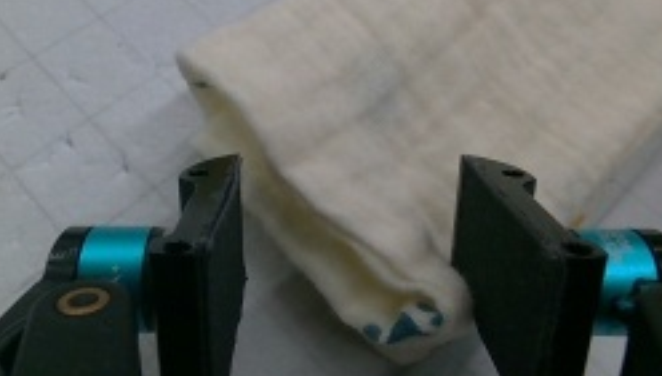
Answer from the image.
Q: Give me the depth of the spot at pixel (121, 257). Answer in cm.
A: 7.4 cm.
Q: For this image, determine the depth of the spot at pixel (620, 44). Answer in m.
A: 0.146 m.
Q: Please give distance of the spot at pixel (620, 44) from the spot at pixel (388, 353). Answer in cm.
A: 9.7 cm.
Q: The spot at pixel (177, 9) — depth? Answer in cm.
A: 14.5 cm.
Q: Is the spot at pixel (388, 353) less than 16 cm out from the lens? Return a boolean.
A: True
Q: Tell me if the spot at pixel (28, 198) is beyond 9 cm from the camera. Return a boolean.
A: True
